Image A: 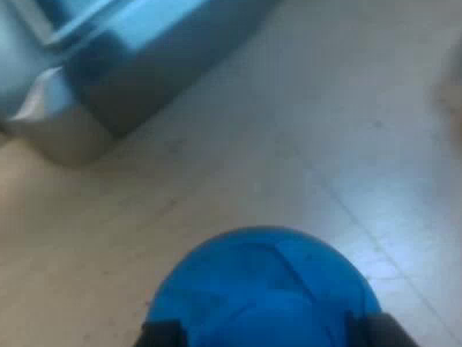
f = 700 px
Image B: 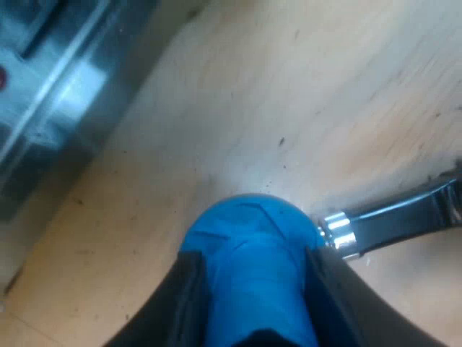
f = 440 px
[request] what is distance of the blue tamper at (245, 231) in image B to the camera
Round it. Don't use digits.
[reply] Five inches
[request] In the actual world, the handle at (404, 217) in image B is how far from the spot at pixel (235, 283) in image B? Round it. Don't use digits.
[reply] Six inches
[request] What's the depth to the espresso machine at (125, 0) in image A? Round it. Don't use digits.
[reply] Eight inches
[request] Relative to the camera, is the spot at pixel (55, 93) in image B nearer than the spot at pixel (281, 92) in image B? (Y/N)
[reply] Y
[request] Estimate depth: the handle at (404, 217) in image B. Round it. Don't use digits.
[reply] Eight inches
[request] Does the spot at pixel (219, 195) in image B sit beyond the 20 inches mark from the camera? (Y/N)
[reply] N
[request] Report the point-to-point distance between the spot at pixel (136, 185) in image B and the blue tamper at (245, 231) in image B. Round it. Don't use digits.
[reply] Four inches
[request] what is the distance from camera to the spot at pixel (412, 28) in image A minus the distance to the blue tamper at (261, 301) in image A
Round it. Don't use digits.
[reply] Five inches
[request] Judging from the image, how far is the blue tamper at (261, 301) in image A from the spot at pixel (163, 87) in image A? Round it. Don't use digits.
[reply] Four inches
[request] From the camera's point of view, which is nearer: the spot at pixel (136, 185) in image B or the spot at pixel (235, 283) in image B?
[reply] The spot at pixel (235, 283) in image B
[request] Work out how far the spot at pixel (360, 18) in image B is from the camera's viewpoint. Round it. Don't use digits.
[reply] Nine inches
